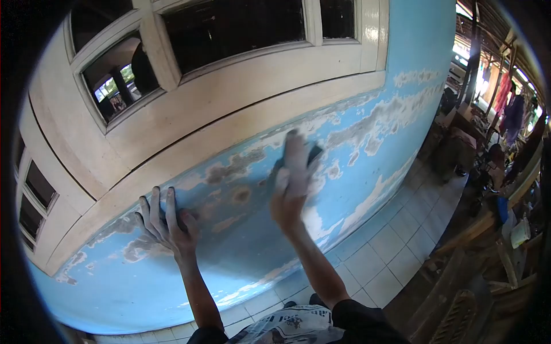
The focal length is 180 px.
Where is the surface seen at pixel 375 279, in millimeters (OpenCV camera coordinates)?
(764, 881, 1166)

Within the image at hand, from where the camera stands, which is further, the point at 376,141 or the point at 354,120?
the point at 376,141

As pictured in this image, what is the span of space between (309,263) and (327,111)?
0.306 meters

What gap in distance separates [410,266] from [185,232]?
69.96 inches

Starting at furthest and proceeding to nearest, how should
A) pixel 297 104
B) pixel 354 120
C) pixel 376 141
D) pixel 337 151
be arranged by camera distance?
pixel 376 141
pixel 337 151
pixel 354 120
pixel 297 104

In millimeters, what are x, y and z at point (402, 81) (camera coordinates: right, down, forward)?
(324, -261, 356)

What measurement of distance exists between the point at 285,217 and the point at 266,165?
10.0cm

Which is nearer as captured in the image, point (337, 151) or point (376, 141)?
point (337, 151)

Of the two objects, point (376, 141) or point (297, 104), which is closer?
point (297, 104)

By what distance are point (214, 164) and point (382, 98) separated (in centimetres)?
40.1

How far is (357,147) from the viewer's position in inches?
17.37

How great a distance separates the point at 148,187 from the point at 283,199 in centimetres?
22.1

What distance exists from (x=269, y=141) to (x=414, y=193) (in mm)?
2051

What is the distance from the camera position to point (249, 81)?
7.38 inches

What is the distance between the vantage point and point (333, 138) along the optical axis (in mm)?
353

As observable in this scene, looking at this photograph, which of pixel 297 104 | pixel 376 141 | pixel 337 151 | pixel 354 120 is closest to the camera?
pixel 297 104

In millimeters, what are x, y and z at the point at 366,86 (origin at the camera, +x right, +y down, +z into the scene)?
(168, -186, 303)

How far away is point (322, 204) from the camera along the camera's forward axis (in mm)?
563

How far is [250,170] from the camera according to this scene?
28.7 cm

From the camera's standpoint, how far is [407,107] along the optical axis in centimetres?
47.7

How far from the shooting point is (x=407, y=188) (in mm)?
1666

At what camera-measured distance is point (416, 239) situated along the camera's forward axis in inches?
51.75

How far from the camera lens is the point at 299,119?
27.2cm
